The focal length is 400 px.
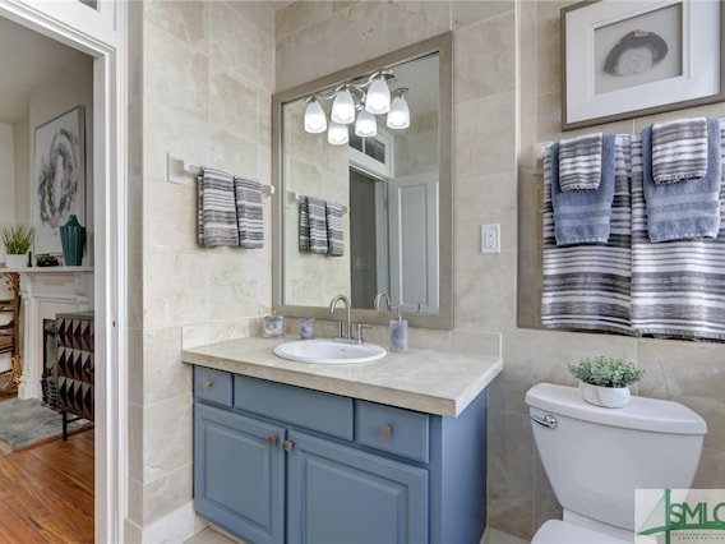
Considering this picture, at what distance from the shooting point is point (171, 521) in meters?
1.64

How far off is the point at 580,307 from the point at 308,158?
4.77 ft

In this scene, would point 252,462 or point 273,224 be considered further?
point 273,224

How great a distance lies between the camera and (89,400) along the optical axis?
2.28m

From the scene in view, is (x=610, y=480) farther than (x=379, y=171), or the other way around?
(x=379, y=171)

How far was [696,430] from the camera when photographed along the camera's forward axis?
1087mm

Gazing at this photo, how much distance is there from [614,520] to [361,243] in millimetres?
1361

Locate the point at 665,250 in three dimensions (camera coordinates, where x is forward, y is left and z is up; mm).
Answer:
(1289, -974, 68)

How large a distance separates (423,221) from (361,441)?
0.93 m

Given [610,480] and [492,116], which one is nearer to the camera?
[610,480]

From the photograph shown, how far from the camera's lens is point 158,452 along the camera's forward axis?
1607 mm

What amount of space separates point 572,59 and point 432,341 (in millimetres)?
1211

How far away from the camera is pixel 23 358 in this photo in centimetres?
368

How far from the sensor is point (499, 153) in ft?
5.12

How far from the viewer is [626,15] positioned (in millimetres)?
1412

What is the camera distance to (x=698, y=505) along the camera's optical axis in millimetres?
1284

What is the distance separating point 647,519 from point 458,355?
73cm

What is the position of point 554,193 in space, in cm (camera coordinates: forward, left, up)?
(144, -69, 28)

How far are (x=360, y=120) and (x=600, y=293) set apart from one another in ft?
4.19

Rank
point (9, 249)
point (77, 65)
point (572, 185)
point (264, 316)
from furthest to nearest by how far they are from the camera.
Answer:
point (9, 249), point (77, 65), point (264, 316), point (572, 185)

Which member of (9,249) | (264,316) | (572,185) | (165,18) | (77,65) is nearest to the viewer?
(572,185)

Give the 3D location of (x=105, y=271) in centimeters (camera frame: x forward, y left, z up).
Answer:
(160, 105, 0)

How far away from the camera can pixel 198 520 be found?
1.74 m
